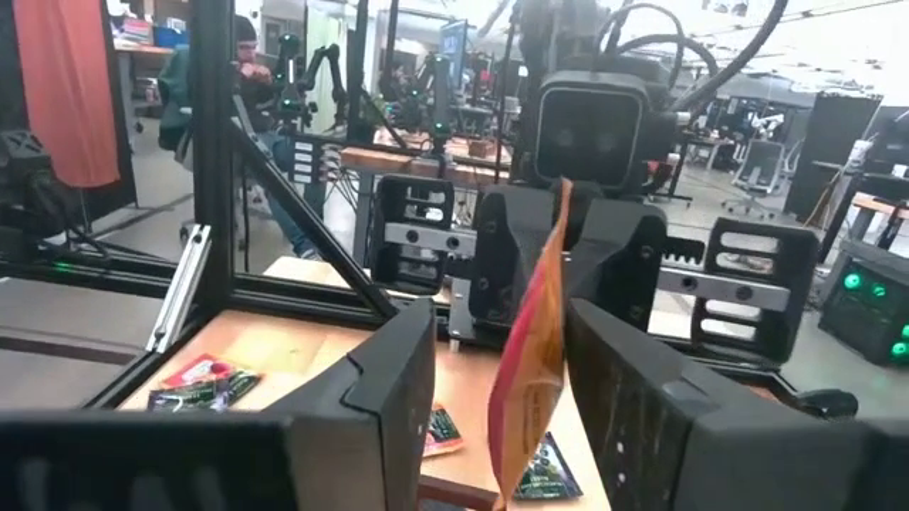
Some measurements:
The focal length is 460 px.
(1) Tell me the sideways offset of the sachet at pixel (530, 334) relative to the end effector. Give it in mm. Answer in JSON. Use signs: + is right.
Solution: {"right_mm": 6}
